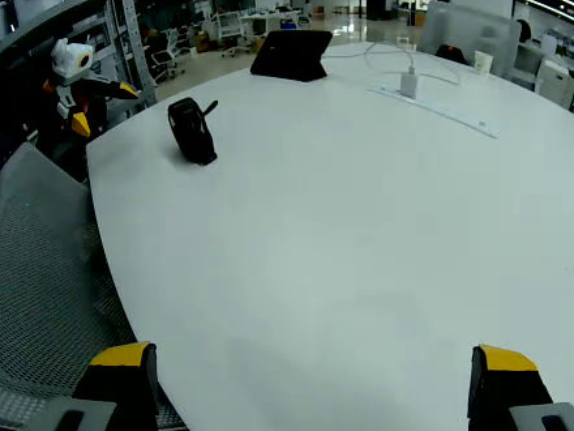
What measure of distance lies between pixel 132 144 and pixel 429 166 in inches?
21.02

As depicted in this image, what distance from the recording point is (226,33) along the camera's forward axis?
3594 millimetres

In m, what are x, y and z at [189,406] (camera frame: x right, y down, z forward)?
(-0.077, 0.143, 0.163)

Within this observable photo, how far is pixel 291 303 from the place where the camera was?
8.58 inches

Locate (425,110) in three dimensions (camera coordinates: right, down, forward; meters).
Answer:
(0.243, -0.188, 0.420)

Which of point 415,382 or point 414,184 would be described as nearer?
point 415,382

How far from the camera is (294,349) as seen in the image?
0.625 ft

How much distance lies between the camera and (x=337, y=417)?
149 millimetres

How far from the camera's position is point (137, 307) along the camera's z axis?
9.05 inches

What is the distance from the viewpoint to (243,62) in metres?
3.147

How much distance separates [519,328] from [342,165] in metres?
0.271

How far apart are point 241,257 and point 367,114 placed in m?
0.317

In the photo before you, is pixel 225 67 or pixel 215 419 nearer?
pixel 215 419

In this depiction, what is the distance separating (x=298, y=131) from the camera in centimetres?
40.5

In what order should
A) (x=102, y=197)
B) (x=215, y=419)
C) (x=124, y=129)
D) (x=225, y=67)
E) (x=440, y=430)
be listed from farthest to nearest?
(x=225, y=67) → (x=124, y=129) → (x=102, y=197) → (x=215, y=419) → (x=440, y=430)

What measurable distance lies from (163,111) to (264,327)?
584 mm

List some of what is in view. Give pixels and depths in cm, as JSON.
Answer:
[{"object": "tape measure", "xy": [192, 128], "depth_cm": 36.9}]

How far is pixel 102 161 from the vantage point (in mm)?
469
